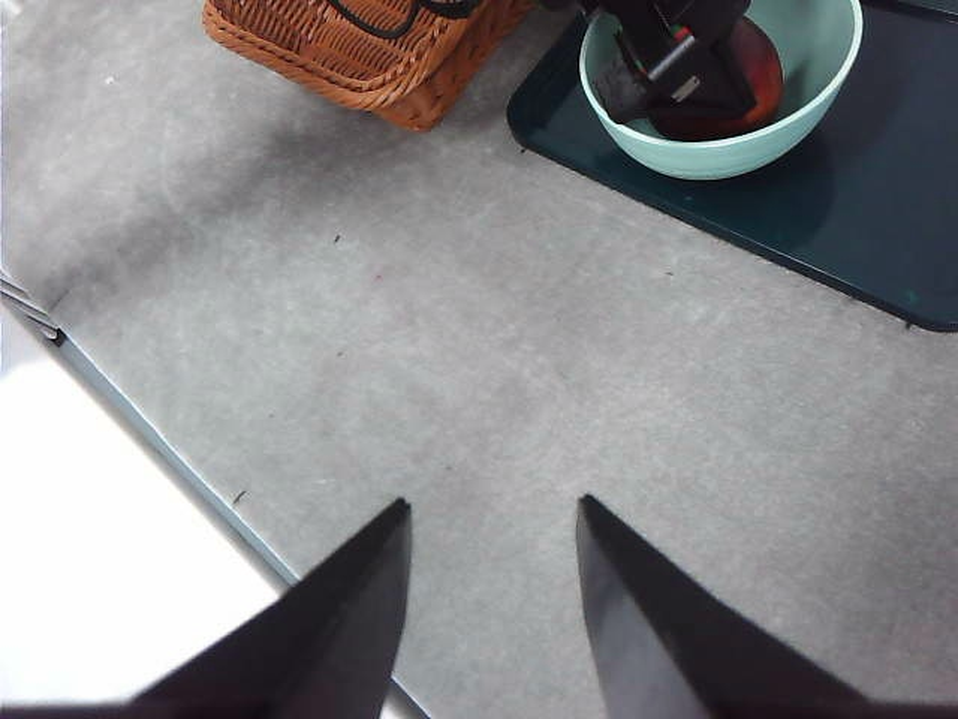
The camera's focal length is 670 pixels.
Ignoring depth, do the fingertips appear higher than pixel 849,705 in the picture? Yes.
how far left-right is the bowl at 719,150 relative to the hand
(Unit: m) Approximately 0.095 meters to the right.
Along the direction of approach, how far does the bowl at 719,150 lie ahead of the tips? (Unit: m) Roughly 0.192 meters ahead of the tips.
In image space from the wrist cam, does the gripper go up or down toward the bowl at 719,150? Move the hand up.
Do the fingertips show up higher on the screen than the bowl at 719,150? No.
